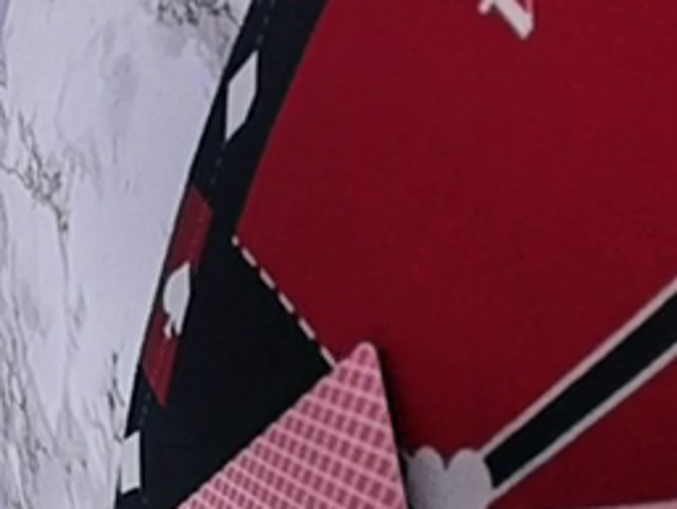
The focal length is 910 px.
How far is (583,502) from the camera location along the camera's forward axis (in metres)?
0.088

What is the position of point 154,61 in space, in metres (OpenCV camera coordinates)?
(-0.044, -0.047, 0.215)

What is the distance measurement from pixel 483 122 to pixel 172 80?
0.112m

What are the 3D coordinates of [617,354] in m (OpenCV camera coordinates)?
(0.028, 0.010, 0.087)

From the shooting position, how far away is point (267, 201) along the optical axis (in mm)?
151

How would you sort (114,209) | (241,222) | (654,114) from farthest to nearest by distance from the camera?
(114,209) → (241,222) → (654,114)

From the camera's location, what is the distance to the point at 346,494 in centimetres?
12.2

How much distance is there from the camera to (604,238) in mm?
90

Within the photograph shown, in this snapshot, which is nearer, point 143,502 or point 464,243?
point 464,243

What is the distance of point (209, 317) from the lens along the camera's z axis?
16.5 cm

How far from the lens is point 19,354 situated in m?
0.298

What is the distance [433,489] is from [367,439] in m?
0.014

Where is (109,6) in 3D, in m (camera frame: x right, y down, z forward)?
(-0.066, -0.072, 0.252)

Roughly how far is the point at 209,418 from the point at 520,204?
0.269 ft

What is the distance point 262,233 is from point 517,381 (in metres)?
0.064

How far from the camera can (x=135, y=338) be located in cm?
20.5

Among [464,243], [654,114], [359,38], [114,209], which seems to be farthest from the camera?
[114,209]

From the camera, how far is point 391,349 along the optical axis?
0.119 meters

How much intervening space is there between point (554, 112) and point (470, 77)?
0.052 feet

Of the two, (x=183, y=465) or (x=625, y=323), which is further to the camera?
(x=183, y=465)

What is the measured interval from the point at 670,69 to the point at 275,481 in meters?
0.086

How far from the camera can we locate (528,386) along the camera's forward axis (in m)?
0.097
